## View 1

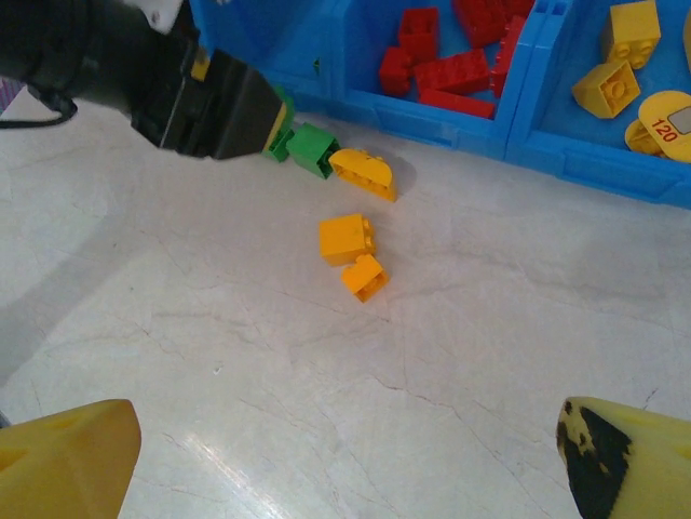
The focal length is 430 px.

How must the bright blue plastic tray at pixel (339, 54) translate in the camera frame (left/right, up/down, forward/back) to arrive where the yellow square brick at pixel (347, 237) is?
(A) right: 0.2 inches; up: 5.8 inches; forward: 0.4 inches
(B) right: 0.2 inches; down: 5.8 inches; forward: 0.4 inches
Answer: B
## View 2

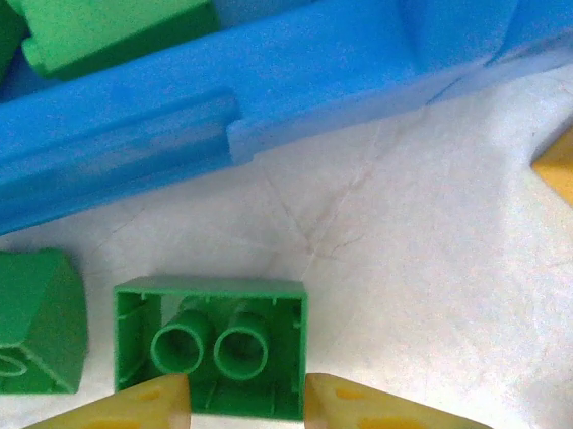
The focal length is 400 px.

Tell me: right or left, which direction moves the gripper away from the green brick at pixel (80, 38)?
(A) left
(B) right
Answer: B
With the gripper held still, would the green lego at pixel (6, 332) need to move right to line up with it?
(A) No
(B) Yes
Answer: B
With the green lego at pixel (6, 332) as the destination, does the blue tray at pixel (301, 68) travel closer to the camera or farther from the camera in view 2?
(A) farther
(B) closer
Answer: A
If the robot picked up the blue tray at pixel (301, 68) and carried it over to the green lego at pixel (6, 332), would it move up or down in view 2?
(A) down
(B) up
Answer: A
